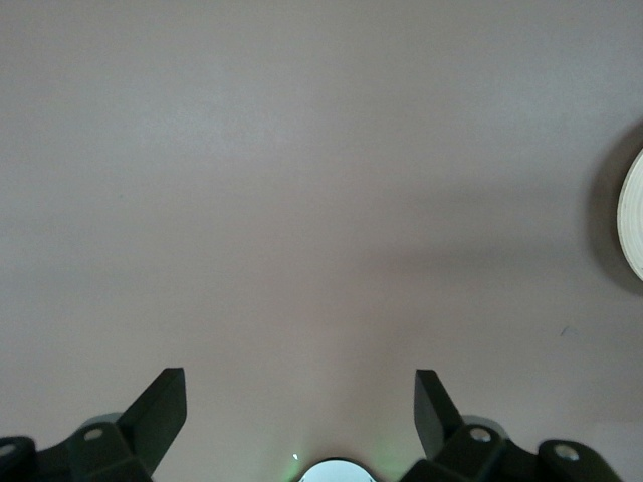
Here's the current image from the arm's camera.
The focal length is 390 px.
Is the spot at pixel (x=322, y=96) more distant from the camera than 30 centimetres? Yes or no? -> Yes
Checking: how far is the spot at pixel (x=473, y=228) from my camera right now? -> Maybe 60.8 centimetres.
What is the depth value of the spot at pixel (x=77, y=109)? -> Estimated at 59.4 centimetres.
